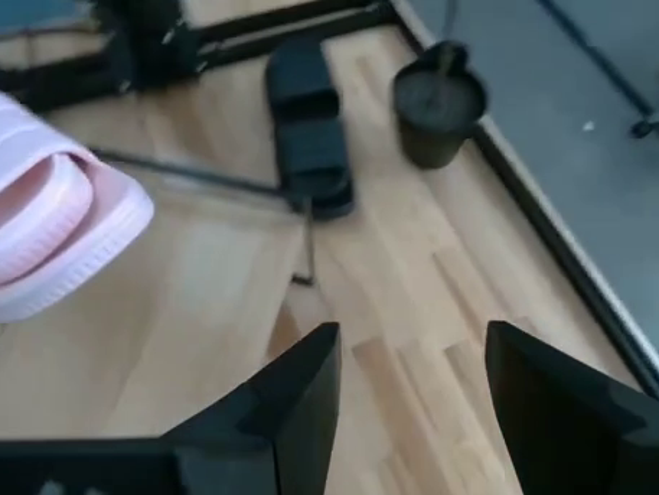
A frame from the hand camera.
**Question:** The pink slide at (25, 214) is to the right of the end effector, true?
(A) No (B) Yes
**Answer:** (A)

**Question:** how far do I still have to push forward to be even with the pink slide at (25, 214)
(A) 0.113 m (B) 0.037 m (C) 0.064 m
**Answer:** (A)

